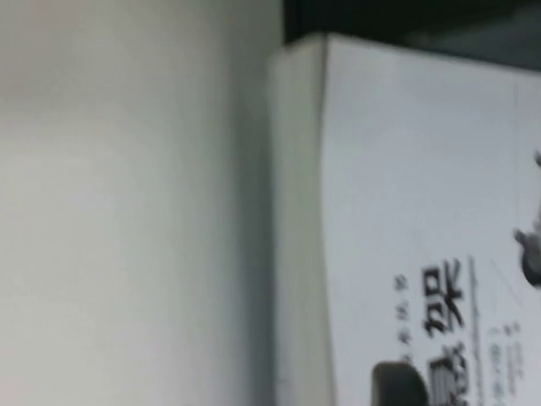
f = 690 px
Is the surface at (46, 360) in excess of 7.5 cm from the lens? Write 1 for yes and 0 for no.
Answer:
1
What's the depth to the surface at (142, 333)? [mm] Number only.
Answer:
198
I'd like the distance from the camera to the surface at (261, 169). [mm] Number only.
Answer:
232
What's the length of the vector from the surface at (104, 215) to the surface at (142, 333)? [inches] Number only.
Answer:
1.4
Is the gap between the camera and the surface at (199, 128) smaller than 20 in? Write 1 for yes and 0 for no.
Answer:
1
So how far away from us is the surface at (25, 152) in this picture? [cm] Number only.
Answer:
17.9
